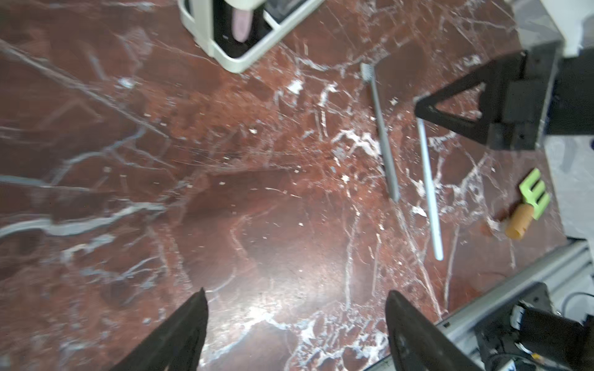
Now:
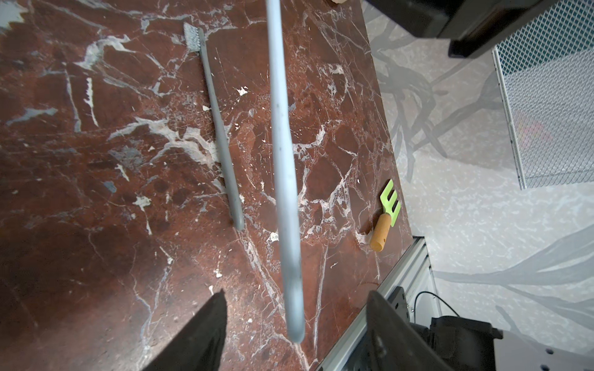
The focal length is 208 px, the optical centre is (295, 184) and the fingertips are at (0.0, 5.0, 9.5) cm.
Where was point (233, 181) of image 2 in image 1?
[392, 167]
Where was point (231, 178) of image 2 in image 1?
[391, 165]
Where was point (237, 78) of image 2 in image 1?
[390, 93]
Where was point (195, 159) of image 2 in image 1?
[368, 152]
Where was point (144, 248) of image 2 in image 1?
[347, 204]
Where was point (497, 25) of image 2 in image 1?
out of view
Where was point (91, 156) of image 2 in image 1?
[325, 153]
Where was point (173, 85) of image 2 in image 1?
[356, 106]
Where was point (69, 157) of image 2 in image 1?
[318, 154]
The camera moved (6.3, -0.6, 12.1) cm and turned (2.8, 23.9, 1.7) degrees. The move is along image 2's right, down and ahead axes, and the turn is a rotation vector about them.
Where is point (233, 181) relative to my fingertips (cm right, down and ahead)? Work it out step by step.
In image 1: (392, 167)
Lens distortion: small
With the camera's turn undone = (392, 167) rotated by (-2.8, -23.9, -1.7) degrees = (299, 177)
Parallax in x = 299 - 233 = 66 px
Pixels from centre = 299 - 295 = 4 px
Depth = (focal length * move right - pixels from centre * move ahead) / parallax = (208 * 6.3 - 4 * 12.1) / 66 = (1310.4 - 48.4) / 66 = 1262 / 66 = 19.1 cm
Right of the camera = (x - centre x) * depth / focal length = (233 - 295) * 19.1 / 208 = -5.7 cm
Down from the camera = (y - centre y) * depth / focal length = (181 - 184) * 19.1 / 208 = -0.3 cm
From the fingertips = (right, down, depth) - fingertips = (-5.7, -0.3, 19.1) - (0.0, 5.0, 9.5) = (-5.7, -5.3, 9.6) cm
If I closed now, would that point be between the fingertips? no
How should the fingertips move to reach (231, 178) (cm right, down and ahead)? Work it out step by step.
In image 1: (391, 165)
Lens distortion: small
With the camera's turn undone = (391, 165) rotated by (-2.8, -23.9, -1.7) degrees = (298, 175)
Parallax in x = 298 - 231 = 67 px
Pixels from centre = 298 - 295 = 3 px
Depth = (focal length * move right - pixels from centre * move ahead) / parallax = (208 * 6.3 - 3 * 12.1) / 67 = (1310.4 - 36.3) / 67 = 1274.1 / 67 = 19.0 cm
Right of the camera = (x - centre x) * depth / focal length = (231 - 295) * 19.0 / 208 = -5.8 cm
Down from the camera = (y - centre y) * depth / focal length = (178 - 184) * 19.0 / 208 = -0.5 cm
From the fingertips = (right, down, depth) - fingertips = (-5.8, -0.5, 19.0) - (0.0, 5.0, 9.5) = (-5.8, -5.5, 9.5) cm
If I closed now, would that point be between the fingertips? no
